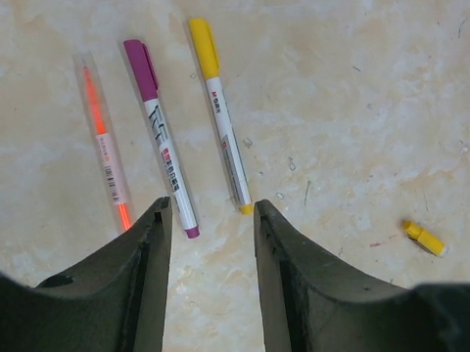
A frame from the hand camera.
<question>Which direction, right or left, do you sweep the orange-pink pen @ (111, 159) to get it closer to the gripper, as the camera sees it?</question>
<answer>right</answer>
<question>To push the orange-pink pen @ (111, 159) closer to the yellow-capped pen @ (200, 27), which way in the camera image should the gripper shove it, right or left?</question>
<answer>right</answer>
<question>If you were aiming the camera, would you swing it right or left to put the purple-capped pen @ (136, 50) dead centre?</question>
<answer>left</answer>
